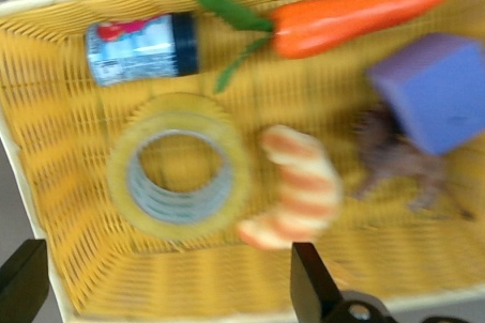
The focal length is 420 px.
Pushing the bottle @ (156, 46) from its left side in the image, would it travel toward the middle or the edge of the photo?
The middle
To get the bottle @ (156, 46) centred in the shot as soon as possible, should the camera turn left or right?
Left
